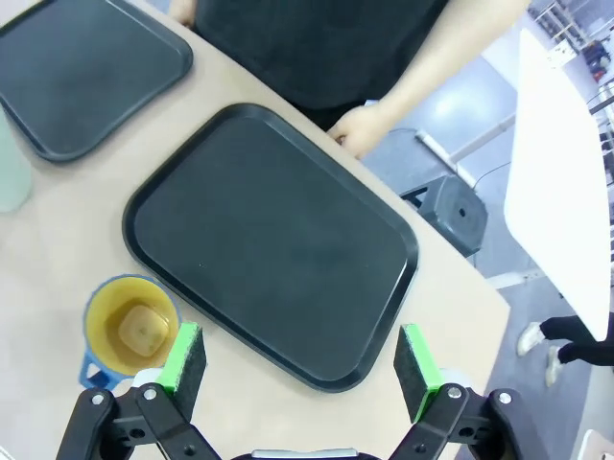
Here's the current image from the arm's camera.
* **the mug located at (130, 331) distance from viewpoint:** 32.2 cm
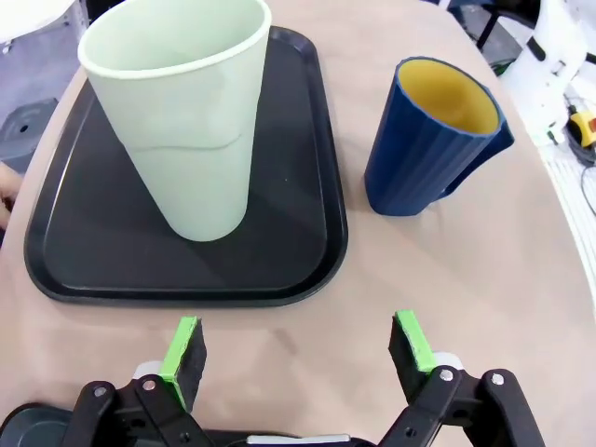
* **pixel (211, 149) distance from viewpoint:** 15.2 cm
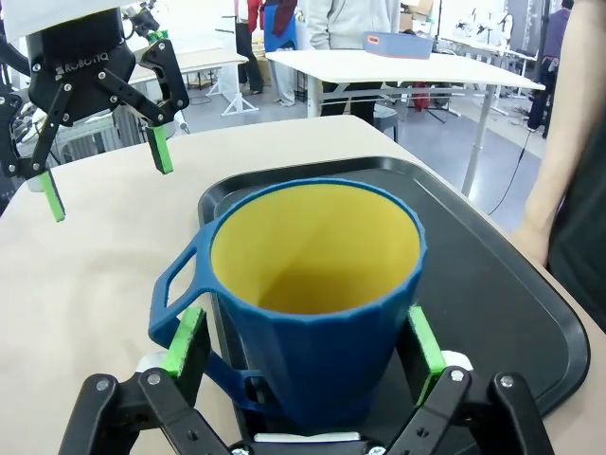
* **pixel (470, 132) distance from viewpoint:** 295.6 cm
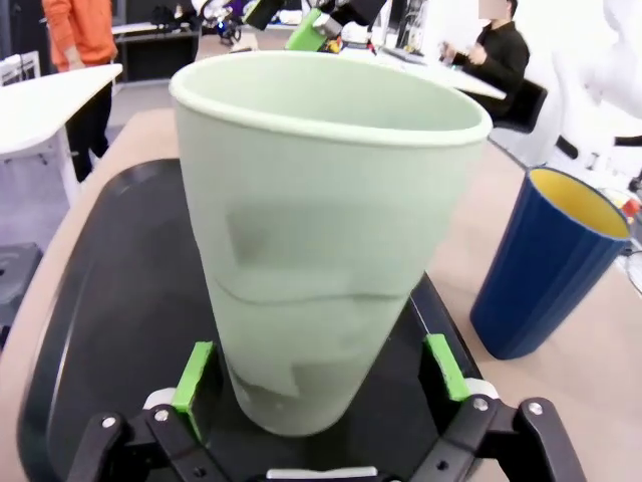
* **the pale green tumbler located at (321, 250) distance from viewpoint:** 7.7 cm
